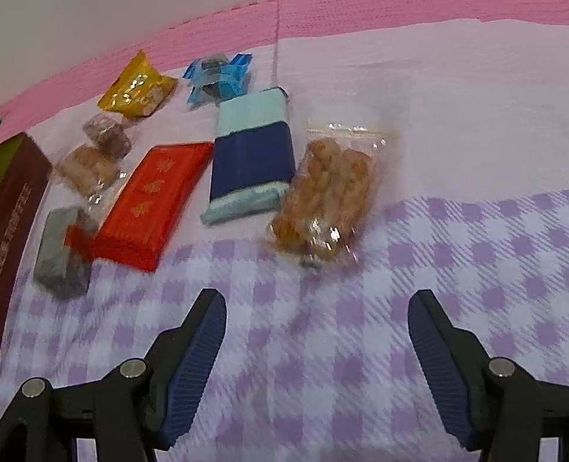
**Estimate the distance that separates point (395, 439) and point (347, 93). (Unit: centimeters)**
Approx. 24.3 cm.

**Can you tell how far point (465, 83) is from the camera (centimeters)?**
Approx. 25.1 cm.

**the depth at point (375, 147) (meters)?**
Approx. 0.230 m.

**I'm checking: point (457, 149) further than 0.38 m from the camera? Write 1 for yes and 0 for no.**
0

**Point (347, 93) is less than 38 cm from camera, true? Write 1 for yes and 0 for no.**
1

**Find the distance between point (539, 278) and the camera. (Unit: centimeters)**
Approx. 15.6 cm.

